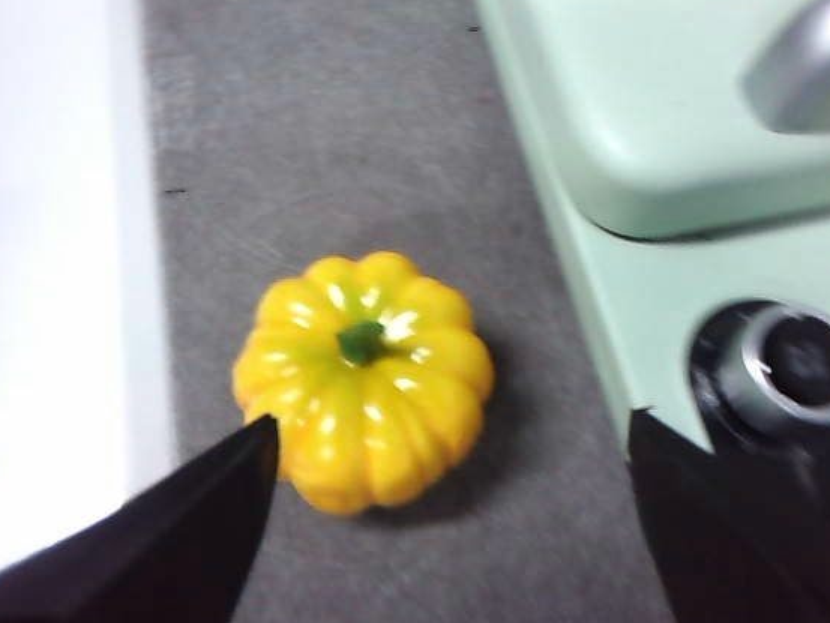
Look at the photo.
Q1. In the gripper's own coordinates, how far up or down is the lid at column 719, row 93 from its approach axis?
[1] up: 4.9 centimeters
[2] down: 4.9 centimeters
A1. [1] up: 4.9 centimeters

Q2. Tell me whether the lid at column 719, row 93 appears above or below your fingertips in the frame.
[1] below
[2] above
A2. [2] above

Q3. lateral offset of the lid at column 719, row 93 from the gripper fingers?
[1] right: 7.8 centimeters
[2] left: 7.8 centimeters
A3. [1] right: 7.8 centimeters

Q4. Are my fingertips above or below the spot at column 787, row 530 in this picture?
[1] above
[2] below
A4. [1] above

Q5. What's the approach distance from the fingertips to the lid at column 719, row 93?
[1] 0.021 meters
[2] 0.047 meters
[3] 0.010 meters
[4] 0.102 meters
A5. [4] 0.102 meters

